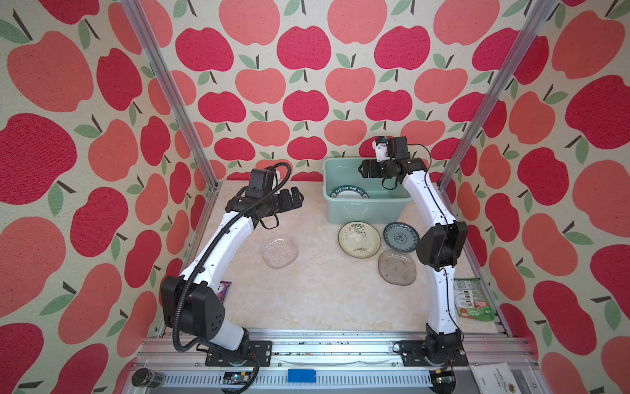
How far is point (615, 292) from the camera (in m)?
0.55
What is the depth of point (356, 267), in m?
0.95
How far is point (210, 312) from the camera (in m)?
0.43
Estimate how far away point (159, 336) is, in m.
0.83
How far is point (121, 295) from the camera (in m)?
0.68
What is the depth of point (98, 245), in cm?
61.1
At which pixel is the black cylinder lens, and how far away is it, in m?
(142, 377), 0.636 m
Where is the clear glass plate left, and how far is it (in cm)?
(279, 250), 99.4 cm
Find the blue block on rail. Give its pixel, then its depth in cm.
(306, 375), 72.4 cm
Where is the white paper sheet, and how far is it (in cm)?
(492, 378), 69.9 cm
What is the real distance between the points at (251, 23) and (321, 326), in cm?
101.5
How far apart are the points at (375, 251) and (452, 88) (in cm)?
69.3
